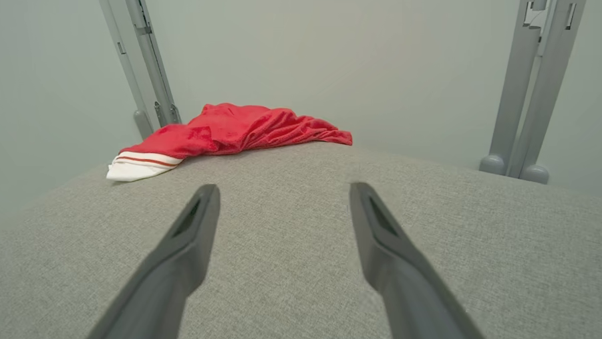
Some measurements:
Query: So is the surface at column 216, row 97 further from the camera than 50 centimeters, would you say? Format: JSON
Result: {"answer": true}
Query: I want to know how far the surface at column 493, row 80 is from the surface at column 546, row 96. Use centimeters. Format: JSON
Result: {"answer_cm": 8.2}
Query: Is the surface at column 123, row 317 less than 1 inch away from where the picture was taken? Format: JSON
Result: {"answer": false}
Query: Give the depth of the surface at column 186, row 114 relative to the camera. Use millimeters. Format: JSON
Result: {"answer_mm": 1128}
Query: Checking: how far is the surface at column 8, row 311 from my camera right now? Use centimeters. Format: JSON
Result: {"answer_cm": 26.0}
